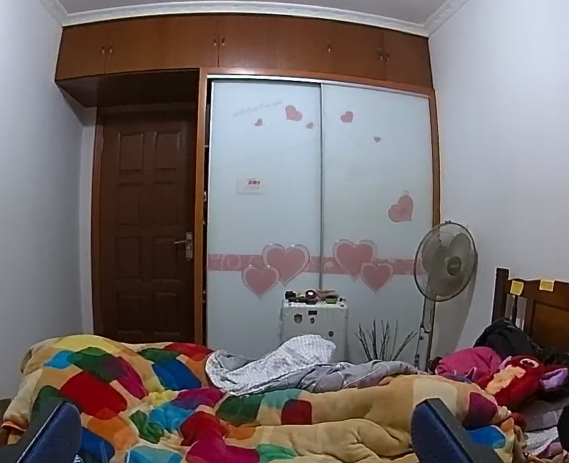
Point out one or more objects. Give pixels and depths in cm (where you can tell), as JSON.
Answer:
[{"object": "door", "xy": [146, 222], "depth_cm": 290.4}, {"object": "patchwork blanket", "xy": [220, 416]}, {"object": "fan", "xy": [444, 261], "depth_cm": 197.1}, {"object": "wardrobe", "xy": [320, 196], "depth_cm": 245.9}]

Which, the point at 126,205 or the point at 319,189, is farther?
the point at 126,205

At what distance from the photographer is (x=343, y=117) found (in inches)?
97.71

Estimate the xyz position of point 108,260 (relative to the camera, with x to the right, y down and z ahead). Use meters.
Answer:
(-1.354, 0.202, 2.865)

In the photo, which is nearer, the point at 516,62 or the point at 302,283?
the point at 516,62

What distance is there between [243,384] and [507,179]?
1587 millimetres

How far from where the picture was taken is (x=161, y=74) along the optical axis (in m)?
2.400

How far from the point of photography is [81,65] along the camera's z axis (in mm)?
2263

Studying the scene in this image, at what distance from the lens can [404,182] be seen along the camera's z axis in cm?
251.7

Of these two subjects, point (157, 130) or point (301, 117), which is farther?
point (157, 130)

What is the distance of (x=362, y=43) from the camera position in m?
2.503

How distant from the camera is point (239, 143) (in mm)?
2416

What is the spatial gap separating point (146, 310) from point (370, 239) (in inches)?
68.56

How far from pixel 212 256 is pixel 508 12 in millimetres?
2218

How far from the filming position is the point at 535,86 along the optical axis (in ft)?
4.848

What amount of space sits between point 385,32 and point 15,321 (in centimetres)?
300.5

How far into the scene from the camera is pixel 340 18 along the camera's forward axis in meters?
2.469

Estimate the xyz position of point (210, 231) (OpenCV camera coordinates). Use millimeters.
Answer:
(-443, -6, 2385)
